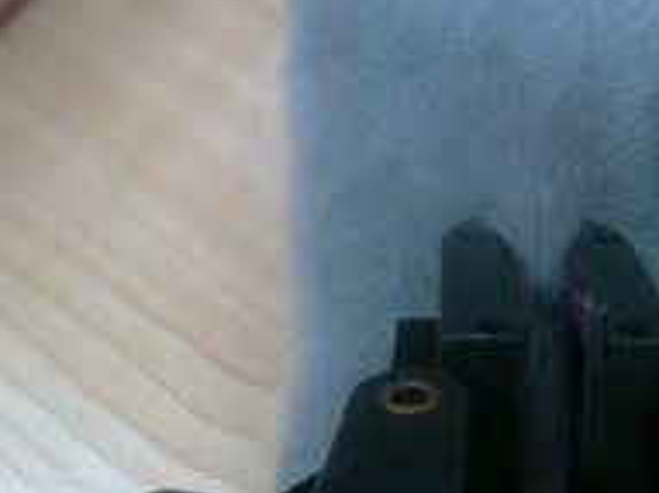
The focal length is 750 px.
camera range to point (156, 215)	17.6 cm
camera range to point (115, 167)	18.4 cm
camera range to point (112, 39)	20.1 cm
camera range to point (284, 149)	17.7 cm
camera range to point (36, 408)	16.2 cm
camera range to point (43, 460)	15.7 cm
